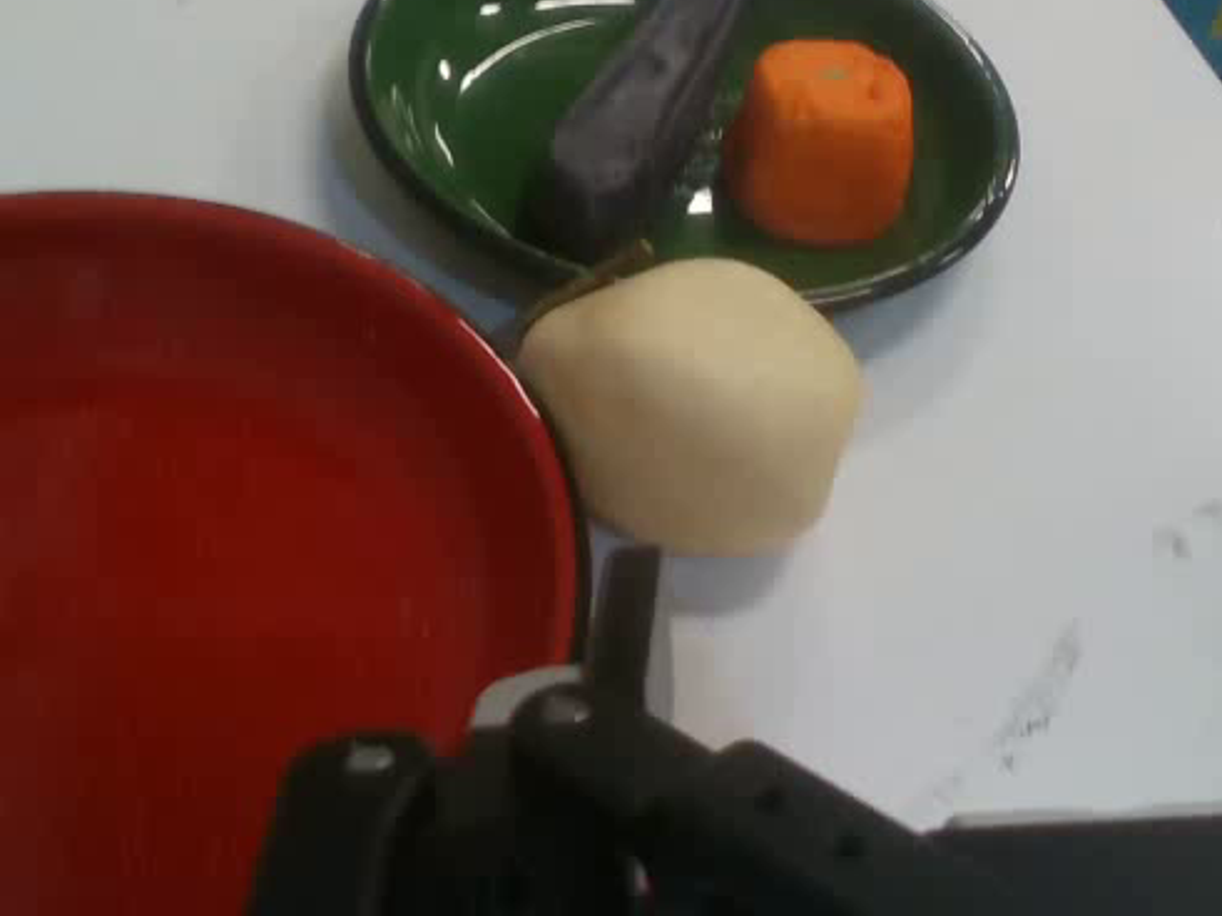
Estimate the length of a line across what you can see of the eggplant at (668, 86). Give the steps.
True size ≈ 3.7 cm
Opposite edges: (617, 52), (711, 114)
Size in pixels = √((711 - 617)² + (114 - 52)²) = 113 px
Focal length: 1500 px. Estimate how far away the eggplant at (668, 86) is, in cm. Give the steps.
Distance = focal length × true size / size in pixels = 1500 × 3.7 / 113 = 49.1 cm
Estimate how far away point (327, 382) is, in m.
0.409
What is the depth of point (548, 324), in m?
0.397
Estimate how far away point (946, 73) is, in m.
0.548
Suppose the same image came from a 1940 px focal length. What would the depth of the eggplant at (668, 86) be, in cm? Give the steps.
Distance = focal length × true size / size in pixels = 1940 × 3.7 / 113 = 63.5 cm
